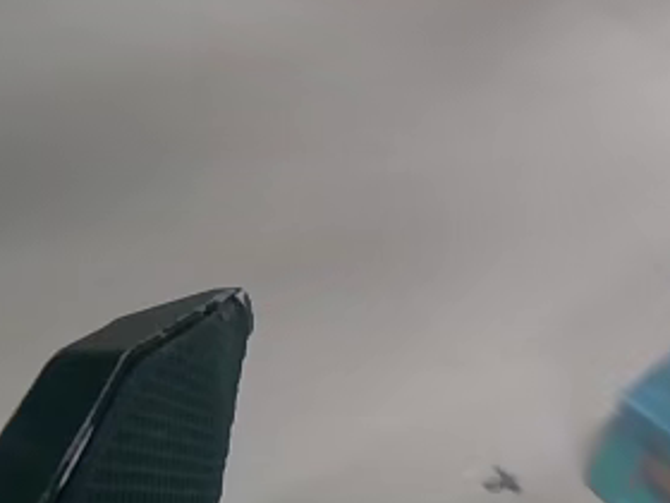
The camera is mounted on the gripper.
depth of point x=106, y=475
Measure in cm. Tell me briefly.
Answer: The depth of point x=106, y=475 is 7 cm.
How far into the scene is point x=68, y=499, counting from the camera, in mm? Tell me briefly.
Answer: Seen from the camera, point x=68, y=499 lies at a depth of 67 mm.
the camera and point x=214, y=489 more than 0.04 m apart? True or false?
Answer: True.
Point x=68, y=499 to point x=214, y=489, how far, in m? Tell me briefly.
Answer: Point x=214, y=489 lies at a distance from point x=68, y=499 of about 0.03 m.
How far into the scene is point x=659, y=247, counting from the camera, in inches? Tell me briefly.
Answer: The distance from the camera to point x=659, y=247 is 11 in.
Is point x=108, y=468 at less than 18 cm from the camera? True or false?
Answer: True.
